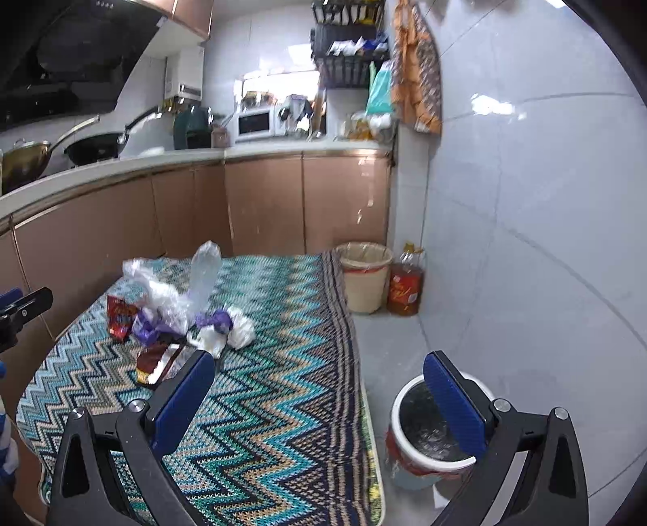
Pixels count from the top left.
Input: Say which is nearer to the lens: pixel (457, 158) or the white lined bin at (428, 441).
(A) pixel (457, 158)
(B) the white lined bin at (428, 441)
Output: (B)
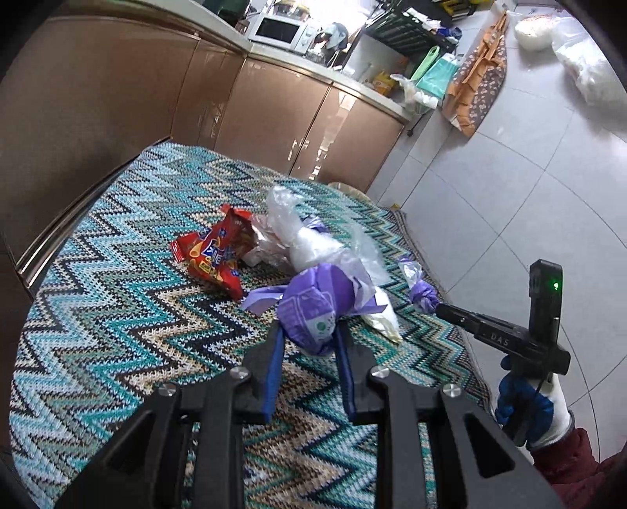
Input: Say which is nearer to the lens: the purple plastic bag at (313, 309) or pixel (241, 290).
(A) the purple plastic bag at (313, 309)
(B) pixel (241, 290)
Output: (A)
